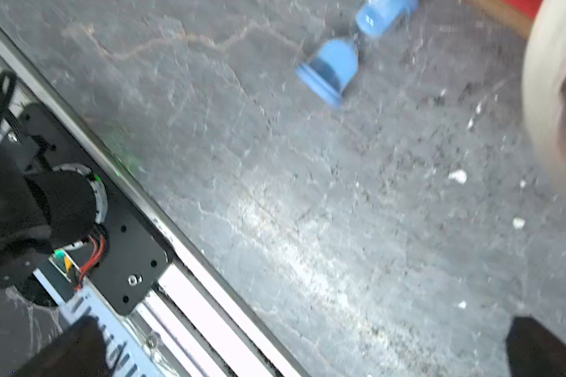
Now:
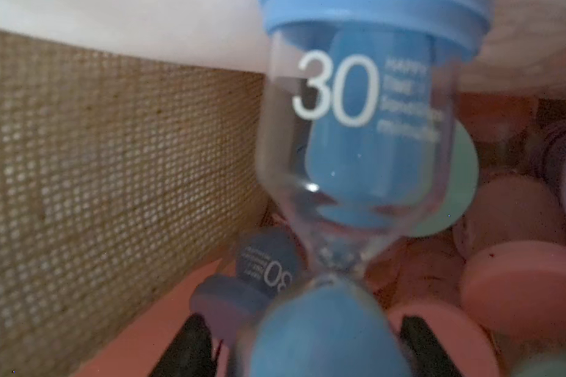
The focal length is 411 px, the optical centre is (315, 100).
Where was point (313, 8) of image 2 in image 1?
out of view
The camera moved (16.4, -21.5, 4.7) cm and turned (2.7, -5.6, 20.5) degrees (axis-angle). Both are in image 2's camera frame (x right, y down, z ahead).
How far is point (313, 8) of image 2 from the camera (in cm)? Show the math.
In image 1: out of view, so can't triangulate
Depth ≈ 5.7 cm
